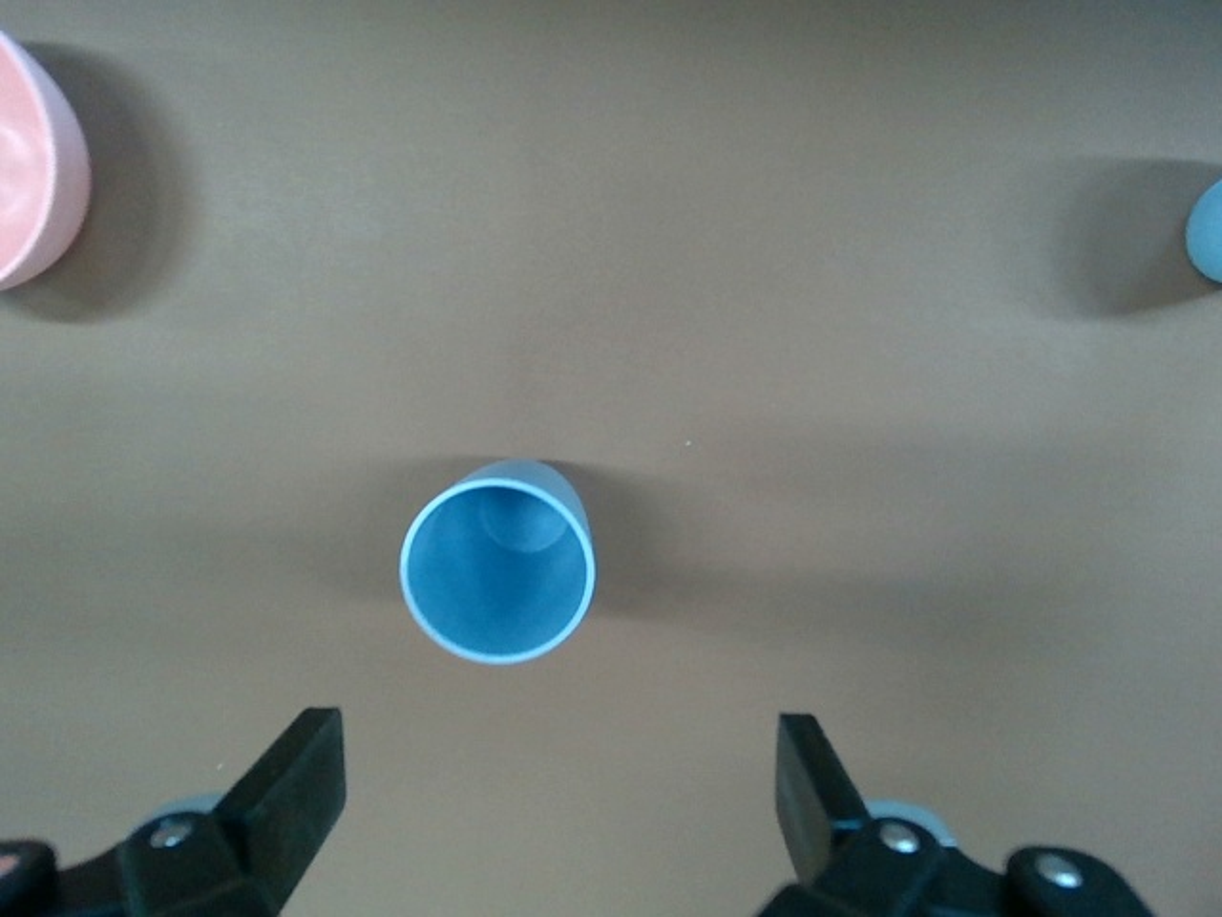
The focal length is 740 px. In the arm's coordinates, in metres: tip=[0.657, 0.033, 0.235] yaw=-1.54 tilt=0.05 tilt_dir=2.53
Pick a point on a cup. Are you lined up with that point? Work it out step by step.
Cup: at (499, 554)
Spot straight below the gripper: (595, 555)
Gap right in the image ~ -0.056 m
Gap up in the image ~ -0.025 m
Image right, in the arm's axes = (cos(yaw), sin(yaw)) = (cos(-1.54), sin(-1.54)) = (0.031, -1.000)
Image up, in the arm's axes = (-sin(yaw), cos(yaw)) = (1.000, 0.031)
Move = gap right * image right + gap up * image up = -0.056 * (0.031, -1.000) + (-0.025) * (1.000, 0.031) = (-0.027, 0.055) m
Goal = tip + move = (0.657, 0.033) + (-0.027, 0.055) = (0.630, 0.088) m
Length of the move = sqrt((-0.027)**2 + 0.055**2) = 0.061 m
Lined up (within 0.02 m)? 0.061 >= 0.02, so no
